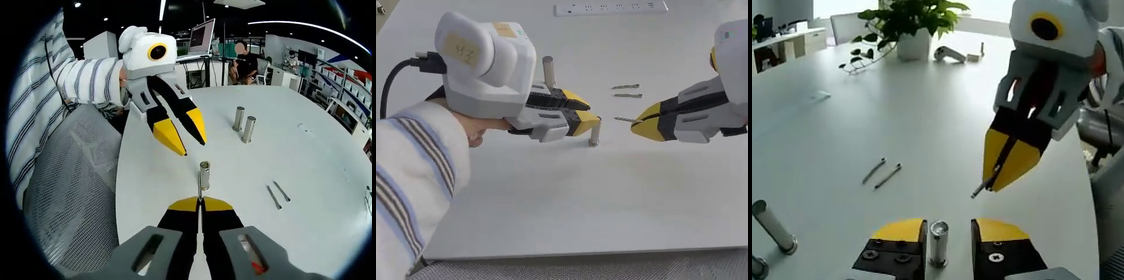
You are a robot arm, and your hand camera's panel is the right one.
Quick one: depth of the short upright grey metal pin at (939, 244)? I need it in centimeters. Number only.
15.2
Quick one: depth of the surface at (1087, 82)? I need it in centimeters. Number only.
14.9
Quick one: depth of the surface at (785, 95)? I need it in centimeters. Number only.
48.9
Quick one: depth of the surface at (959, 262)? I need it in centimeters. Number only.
18.6
